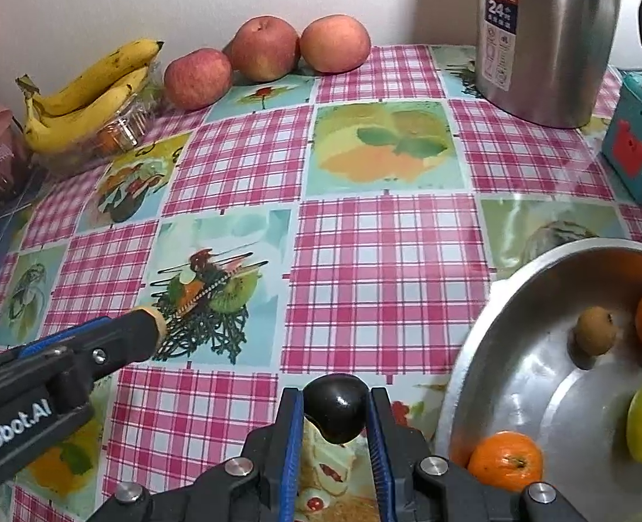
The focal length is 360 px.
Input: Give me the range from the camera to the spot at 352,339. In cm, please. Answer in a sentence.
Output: The z-distance from the camera to the spot at 352,339 is 19.6 cm.
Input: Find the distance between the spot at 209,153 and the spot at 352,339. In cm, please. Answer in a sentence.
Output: The segment joining the spot at 209,153 and the spot at 352,339 has a length of 22.0 cm.
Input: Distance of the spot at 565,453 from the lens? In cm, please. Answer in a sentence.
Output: From the lens, the spot at 565,453 is about 13.6 cm away.
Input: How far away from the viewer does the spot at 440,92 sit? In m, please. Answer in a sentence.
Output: Looking through the camera, the spot at 440,92 is about 0.302 m away.
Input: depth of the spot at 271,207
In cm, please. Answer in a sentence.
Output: The z-distance from the camera to the spot at 271,207 is 26.2 cm.
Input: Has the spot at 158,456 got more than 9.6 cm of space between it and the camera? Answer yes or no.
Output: yes
